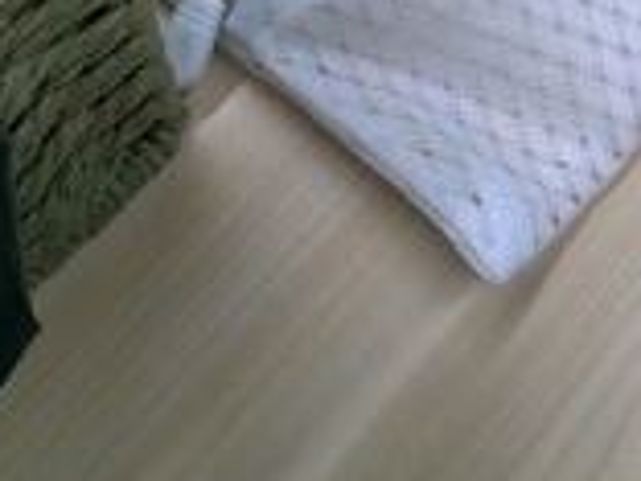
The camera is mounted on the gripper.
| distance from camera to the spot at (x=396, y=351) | 0.160 meters |
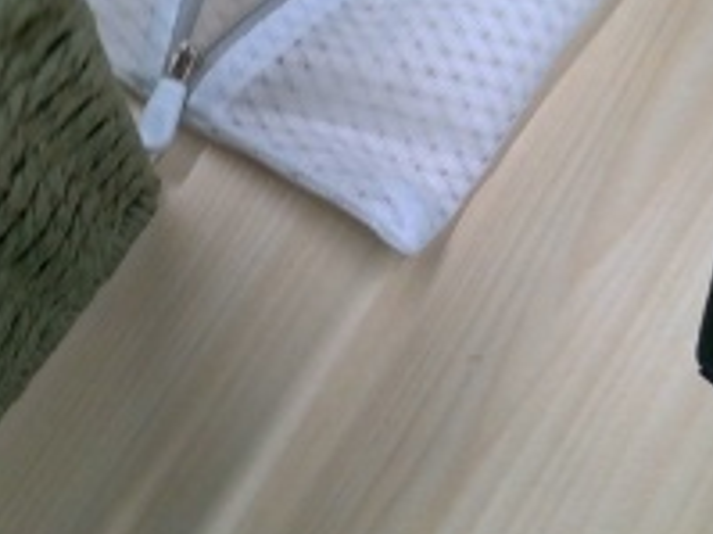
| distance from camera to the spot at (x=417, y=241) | 0.198 meters |
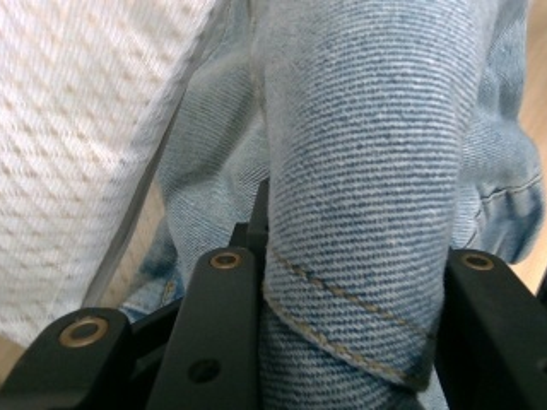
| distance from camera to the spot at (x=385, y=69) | 0.065 meters |
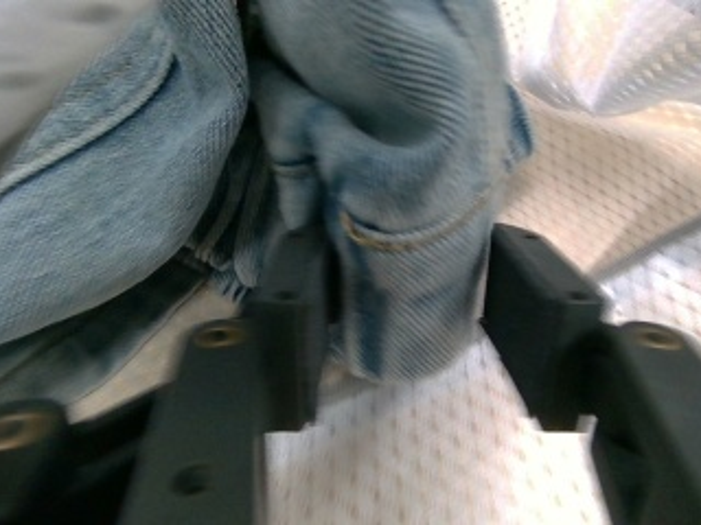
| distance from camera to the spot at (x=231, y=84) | 0.093 meters |
